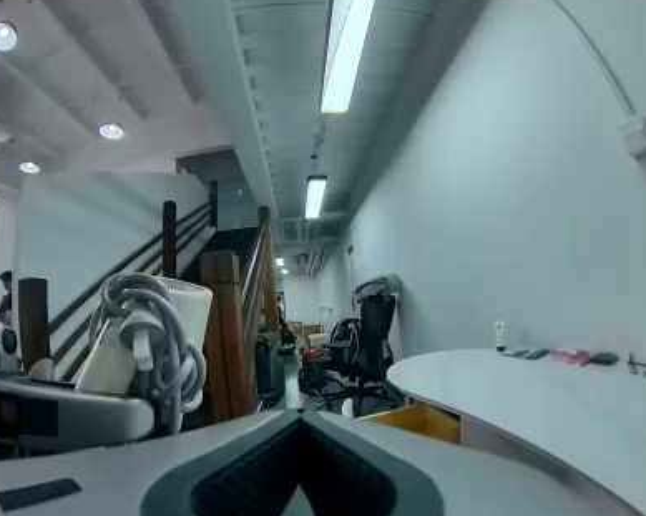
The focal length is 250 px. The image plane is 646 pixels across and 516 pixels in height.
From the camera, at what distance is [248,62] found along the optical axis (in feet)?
4.579

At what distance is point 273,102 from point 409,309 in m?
1.929

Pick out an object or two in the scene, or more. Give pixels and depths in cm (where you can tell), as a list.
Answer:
- dryer (143,345): 11.4 cm
- desk (628,427)
- drawer (430,420): 70.8 cm

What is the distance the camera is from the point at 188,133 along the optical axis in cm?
478.0

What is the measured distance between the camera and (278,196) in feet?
10.885

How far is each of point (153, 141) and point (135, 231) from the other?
3590 millimetres

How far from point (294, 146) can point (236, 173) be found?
3.754 m

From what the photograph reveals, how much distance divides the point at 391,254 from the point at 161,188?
3149mm

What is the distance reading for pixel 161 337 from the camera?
5.12 inches

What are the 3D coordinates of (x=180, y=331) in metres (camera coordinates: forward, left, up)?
(0.139, 0.090, -0.045)

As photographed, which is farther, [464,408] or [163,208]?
[163,208]

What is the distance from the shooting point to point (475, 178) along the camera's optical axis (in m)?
1.119

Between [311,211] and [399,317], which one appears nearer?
[399,317]

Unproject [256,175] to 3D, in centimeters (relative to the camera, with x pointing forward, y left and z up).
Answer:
(242.7, 65.0, 83.9)

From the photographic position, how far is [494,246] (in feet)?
3.390

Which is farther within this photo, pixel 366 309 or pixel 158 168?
pixel 158 168

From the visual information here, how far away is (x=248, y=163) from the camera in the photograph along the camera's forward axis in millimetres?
2211

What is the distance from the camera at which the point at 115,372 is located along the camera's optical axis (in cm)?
11.0
